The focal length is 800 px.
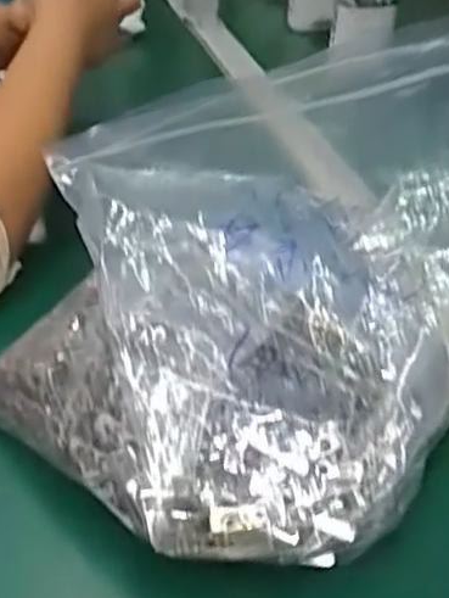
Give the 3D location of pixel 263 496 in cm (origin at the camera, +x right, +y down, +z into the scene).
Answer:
(1.6, 8.4, 33.6)

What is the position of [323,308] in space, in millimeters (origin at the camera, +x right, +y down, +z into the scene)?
(48, 5, 393)

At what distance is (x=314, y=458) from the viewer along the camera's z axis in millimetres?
353

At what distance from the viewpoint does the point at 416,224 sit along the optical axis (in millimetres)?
414

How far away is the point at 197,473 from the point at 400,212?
178 millimetres

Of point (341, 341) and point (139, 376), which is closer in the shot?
point (139, 376)

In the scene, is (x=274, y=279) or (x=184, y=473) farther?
(x=274, y=279)

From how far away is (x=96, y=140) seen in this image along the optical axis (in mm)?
497

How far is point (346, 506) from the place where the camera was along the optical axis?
13.51 inches

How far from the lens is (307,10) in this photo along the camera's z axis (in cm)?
102.2

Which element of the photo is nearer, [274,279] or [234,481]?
[234,481]

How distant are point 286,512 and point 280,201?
180mm

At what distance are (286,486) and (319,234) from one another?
0.146m

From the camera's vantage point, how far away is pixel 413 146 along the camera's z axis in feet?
1.564

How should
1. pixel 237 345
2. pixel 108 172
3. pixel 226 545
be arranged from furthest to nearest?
pixel 108 172 > pixel 237 345 > pixel 226 545

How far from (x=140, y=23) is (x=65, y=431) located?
677mm

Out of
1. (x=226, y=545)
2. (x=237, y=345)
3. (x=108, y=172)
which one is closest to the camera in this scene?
(x=226, y=545)

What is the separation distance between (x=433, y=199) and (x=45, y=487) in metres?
0.256

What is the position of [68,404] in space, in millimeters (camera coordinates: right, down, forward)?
(-75, 51, 376)

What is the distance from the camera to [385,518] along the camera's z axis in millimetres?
349

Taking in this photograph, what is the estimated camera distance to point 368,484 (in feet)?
1.131

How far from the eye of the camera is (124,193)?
489mm

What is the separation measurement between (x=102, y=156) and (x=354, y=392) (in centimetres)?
22.7
